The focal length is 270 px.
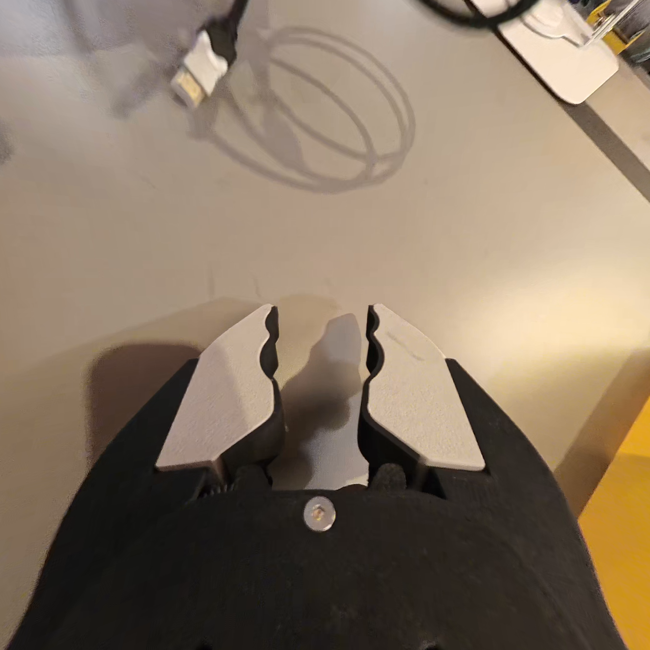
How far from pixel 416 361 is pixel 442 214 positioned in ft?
0.517

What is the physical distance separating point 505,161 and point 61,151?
31.4 cm

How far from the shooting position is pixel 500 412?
73mm

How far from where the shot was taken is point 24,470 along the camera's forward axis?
10.8cm

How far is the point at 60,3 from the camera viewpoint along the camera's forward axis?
164 millimetres

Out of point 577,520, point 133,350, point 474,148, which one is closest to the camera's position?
point 133,350

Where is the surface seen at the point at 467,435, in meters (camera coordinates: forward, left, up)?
(0.068, -0.035, -0.027)

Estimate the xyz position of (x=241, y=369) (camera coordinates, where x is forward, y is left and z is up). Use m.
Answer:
(0.088, 0.027, -0.014)

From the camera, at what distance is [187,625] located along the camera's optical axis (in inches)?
1.50

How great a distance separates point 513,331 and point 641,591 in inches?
5.31

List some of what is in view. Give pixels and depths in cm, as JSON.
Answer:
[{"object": "beige table", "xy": [351, 239], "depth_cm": 17.7}, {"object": "yellow floor", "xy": [615, 510], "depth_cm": 15.4}]

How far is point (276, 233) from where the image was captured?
6.46 inches

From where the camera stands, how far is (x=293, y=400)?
14.3cm

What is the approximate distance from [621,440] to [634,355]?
74 mm

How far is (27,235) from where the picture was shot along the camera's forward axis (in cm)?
12.9

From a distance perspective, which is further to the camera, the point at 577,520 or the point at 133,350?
the point at 577,520

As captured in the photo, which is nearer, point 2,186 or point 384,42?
point 2,186

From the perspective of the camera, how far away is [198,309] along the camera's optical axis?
141 mm
